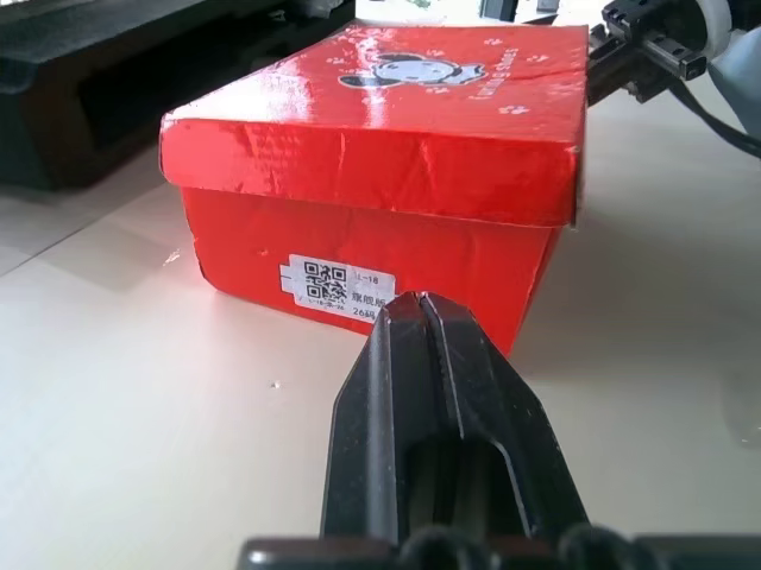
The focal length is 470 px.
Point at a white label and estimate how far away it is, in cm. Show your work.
Pixel: (334, 287)
Edge pixels: (331, 313), (341, 264)
Apparent size = sqrt((341 - 331)**2 + (313 - 264)**2) = 50 px
Real size ~ 1.8 cm
Depth = focal length * real size / apparent size = 470 * 1.8 / 50 = 16.9 cm
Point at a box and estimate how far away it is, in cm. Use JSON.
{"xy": [392, 160], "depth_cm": 13.4}
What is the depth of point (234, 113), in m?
0.15
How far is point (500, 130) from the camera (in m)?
0.13
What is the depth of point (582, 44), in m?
0.20
